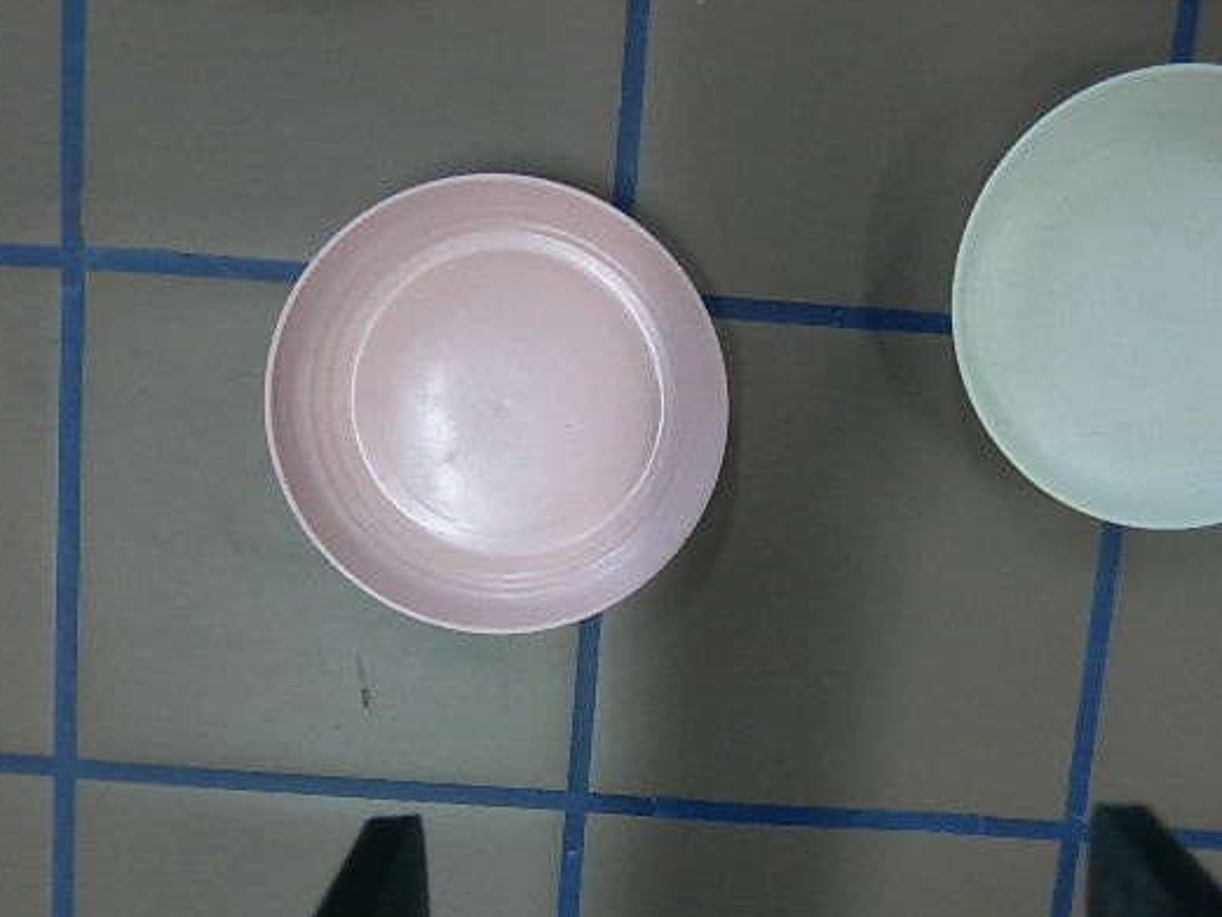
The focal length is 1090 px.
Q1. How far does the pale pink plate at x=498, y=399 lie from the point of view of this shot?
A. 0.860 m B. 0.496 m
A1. B.

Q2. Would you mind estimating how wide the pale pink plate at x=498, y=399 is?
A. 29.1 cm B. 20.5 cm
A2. B.

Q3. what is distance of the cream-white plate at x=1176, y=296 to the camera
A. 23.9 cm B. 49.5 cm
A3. B.

